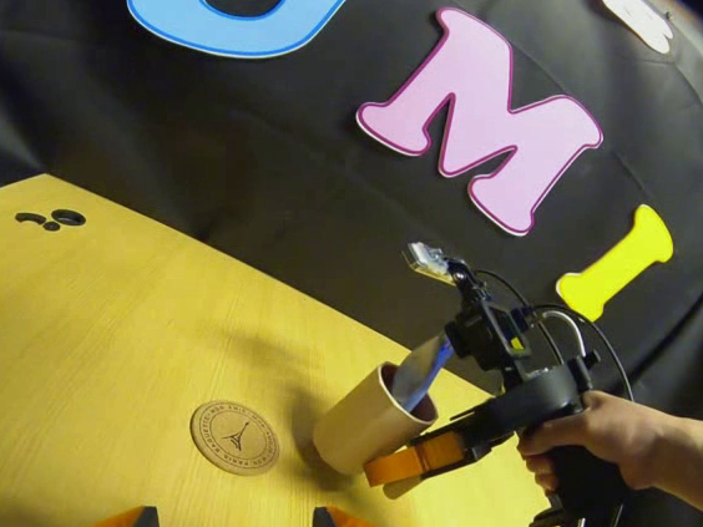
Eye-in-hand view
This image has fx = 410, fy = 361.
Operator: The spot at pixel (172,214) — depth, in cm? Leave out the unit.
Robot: 62.8
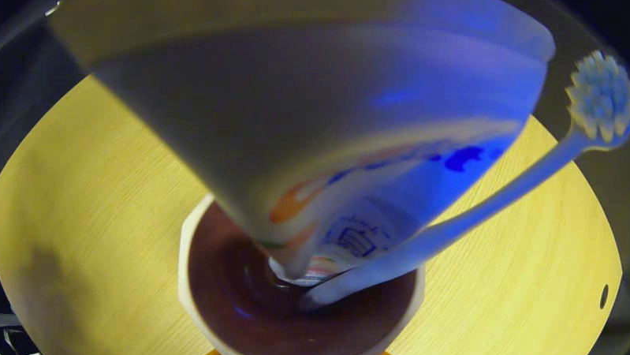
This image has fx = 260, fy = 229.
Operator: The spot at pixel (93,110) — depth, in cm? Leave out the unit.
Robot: 24.3
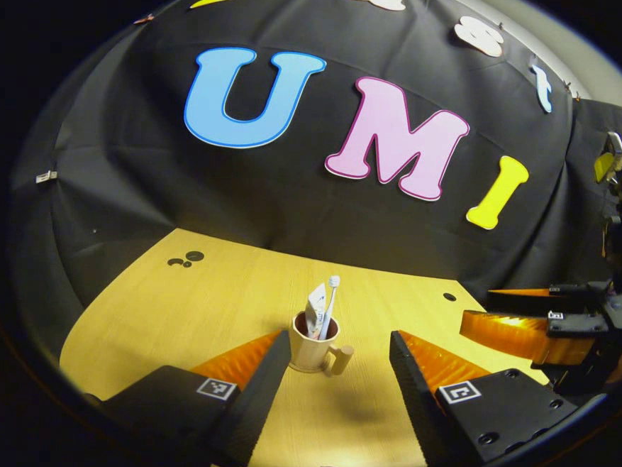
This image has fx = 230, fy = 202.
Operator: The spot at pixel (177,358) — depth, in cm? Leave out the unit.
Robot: 27.5
